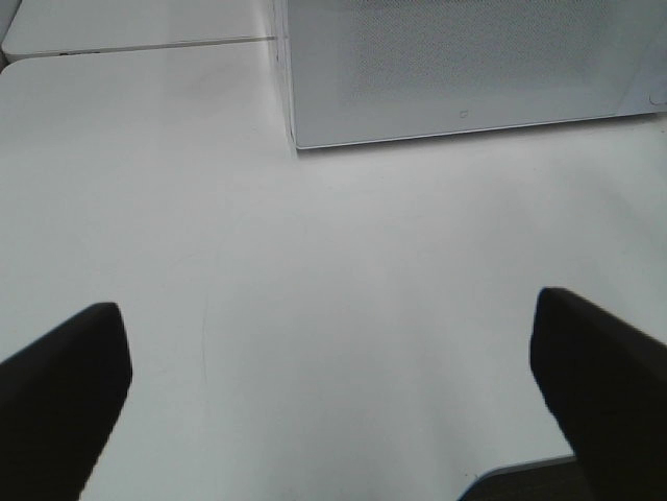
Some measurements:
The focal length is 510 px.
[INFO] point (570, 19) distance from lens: 18 inches.
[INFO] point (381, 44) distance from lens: 17 inches.
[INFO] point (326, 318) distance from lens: 16 inches.
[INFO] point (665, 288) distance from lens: 17 inches.
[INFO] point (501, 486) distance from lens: 13 inches.
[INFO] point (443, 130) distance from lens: 21 inches.
